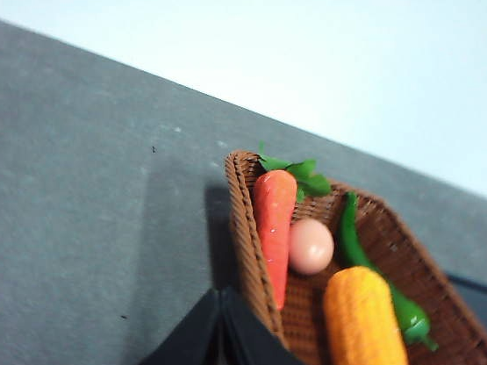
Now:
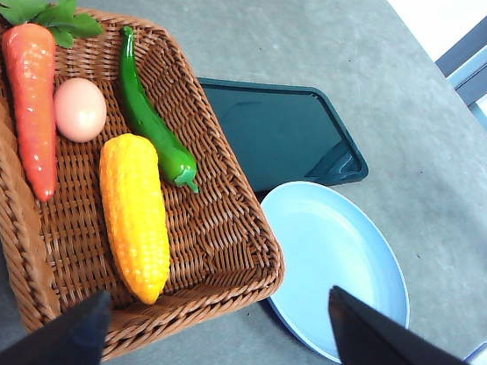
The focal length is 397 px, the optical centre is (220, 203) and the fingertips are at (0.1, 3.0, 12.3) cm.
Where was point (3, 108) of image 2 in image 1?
[255, 224]
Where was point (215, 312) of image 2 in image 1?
out of view
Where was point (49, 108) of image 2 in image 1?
[287, 235]
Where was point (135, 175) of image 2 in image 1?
[374, 302]
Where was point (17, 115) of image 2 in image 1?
[262, 234]
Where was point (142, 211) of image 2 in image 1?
[385, 341]
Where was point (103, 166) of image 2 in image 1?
[333, 293]
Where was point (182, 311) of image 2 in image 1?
out of view
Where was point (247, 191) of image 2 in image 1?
out of view
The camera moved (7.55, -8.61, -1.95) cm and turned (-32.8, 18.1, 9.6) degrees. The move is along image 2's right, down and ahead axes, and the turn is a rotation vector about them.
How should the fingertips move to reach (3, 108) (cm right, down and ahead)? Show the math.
In image 1: (255, 224)
Lens distortion: small
Without the rotation = (255, 224) rotated by (32.8, -18.1, -9.6) degrees = (102, -23)
Parallax in y = -23 - 108 = -131 px
Pixels from centre = -23 - 203 = -226 px
Depth = (focal length · move down - pixels from centre · move ahead) / parallax = (397 · (-8.61) - (-226) · (-1.95)) / (-131) = (-3418.17 - 440.7) / (-131) = -3858.87 / (-131) = 29.5 cm
Right of the camera = (x - centre x) · depth / focal length = (3 - 220) · 29.5 / 397 = -16.1 cm
Down from the camera = (y - centre y) · depth / focal length = (108 - 203) · 29.5 / 397 = -7.1 cm
From the fingertips = (right, down, depth) - fingertips = (-16.1, -7.1, 29.5) - (0.1, 3.0, 12.3) = (-16.2, -10.1, 17.2) cm
Between the fingers? no
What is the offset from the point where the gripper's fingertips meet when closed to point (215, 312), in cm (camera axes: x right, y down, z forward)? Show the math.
In image 1: out of view, so can't triangulate
Depth ≈ 27.0 cm
Right of the camera = (x - centre x) · depth / focal length = (215 - 220) · 27.0 / 397 = -0.3 cm
Down from the camera = (y - centre y) · depth / focal length = (312 - 203) · 27.0 / 397 = 7.4 cm
From the fingertips = (right, down, depth) - fingertips = (-0.3, 7.4, 27.0) - (0.1, 3.0, 12.3) = (-0.4, 4.4, 14.7) cm
Between the fingers? no
